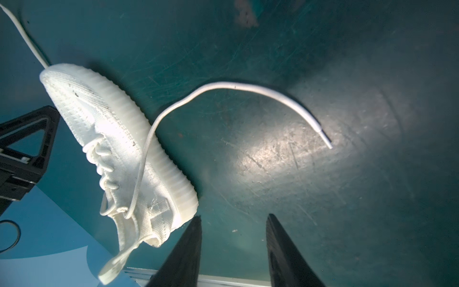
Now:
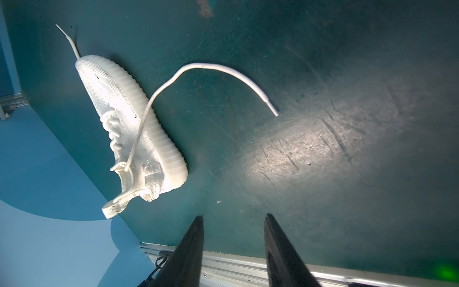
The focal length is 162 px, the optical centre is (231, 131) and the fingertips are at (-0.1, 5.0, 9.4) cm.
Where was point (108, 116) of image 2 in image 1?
[94, 145]
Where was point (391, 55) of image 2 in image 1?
out of view
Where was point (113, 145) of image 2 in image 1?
[105, 182]
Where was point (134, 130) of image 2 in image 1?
[131, 162]
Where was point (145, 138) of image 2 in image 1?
[147, 170]
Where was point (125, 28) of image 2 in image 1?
[117, 30]
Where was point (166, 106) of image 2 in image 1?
[172, 128]
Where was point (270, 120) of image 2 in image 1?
[318, 151]
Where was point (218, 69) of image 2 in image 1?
[256, 91]
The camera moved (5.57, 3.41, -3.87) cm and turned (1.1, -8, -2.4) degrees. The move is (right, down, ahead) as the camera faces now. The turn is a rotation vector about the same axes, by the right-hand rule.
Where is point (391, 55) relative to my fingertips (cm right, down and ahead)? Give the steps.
Match in image 1: out of view, so can't triangulate
Depth ≈ 11.0 cm
Right of the camera ≈ 10.9 cm
Down from the camera ≈ -4.8 cm
Offset = (right, down, depth) - fingertips = (10.9, -4.8, 11.0) - (-0.1, 5.0, 9.4) = (11.0, -9.8, 1.6) cm
Between the fingers? no
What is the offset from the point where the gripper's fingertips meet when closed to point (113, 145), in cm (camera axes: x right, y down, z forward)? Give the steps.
Match in image 1: (105, 182)
Lens distortion: small
Without the rotation = (105, 182) rotated by (-1.1, 8, 2.4) degrees = (136, 176)
Parallax in y = 176 - 145 = 31 px
Pixels from centre = 176 - 131 = 45 px
Depth = (focal length × move down - pixels from centre × move ahead) / parallax = (162 × 3.41 - 45 × (-3.87)) / 31 = (552.42 - (-174.15)) / 31 = 726.57 / 31 = 23.4 cm
Right of the camera ≈ -17.2 cm
Down from the camera ≈ 1.9 cm
Offset = (right, down, depth) - fingertips = (-17.2, 1.9, 23.4) - (-0.1, 5.0, 9.4) = (-17.1, -3.1, 14.0) cm
Between the fingers? no
